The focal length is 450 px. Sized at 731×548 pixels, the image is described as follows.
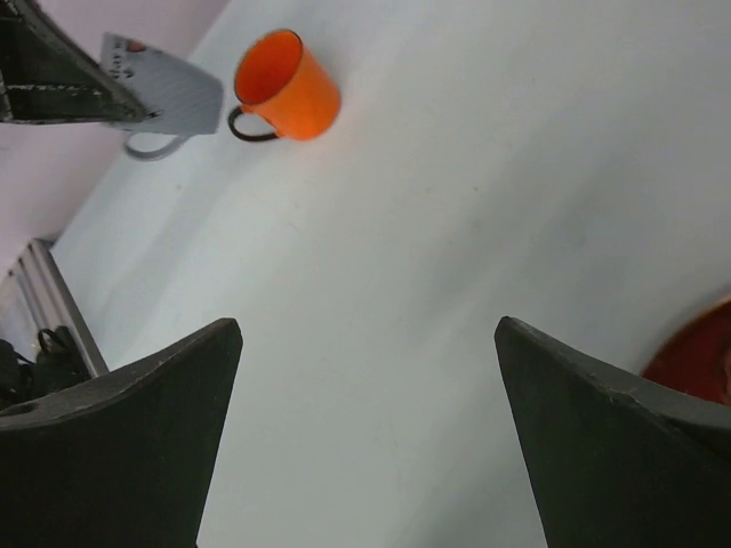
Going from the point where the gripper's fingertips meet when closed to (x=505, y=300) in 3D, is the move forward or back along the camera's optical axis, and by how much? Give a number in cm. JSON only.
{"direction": "forward", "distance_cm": 22.4}

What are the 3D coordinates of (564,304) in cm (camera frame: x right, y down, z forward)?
(15.3, 2.2, 35.2)

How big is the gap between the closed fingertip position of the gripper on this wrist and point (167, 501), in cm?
7.5

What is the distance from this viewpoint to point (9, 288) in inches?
29.30

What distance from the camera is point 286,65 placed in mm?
507

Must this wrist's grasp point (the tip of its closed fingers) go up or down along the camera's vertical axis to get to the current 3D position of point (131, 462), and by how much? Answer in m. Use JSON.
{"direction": "down", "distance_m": 0.018}

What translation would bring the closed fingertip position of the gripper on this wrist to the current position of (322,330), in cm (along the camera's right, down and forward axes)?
(-4.7, 3.7, 29.8)

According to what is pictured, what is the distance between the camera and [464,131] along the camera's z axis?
1.412ft

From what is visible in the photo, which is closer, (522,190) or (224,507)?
(522,190)

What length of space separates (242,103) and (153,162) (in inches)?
10.48

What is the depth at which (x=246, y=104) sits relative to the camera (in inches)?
17.95

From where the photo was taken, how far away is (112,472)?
0.253ft

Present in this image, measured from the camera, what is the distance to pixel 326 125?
1.655 feet

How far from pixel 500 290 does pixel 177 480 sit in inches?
12.48

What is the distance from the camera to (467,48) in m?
0.453

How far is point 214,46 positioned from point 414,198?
440mm

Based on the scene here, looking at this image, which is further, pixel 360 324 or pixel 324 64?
pixel 324 64

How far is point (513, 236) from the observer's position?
38.4 cm

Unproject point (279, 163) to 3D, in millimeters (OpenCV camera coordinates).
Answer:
(-109, -135, 533)

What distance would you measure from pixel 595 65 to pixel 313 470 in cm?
44.4

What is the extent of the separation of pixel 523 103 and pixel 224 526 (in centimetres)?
50.3

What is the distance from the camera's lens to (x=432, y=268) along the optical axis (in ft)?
1.348

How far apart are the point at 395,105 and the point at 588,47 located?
0.188 metres

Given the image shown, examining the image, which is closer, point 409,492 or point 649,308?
point 649,308

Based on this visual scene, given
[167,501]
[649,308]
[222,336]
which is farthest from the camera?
[649,308]

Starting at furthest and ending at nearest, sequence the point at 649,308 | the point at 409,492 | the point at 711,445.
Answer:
the point at 409,492, the point at 649,308, the point at 711,445

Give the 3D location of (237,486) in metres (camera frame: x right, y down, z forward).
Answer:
(-0.135, 0.212, 0.447)
